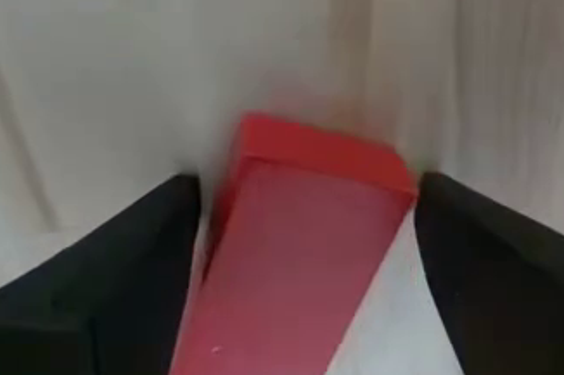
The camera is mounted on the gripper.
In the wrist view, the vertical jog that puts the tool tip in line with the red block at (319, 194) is 1.3 centimeters up.
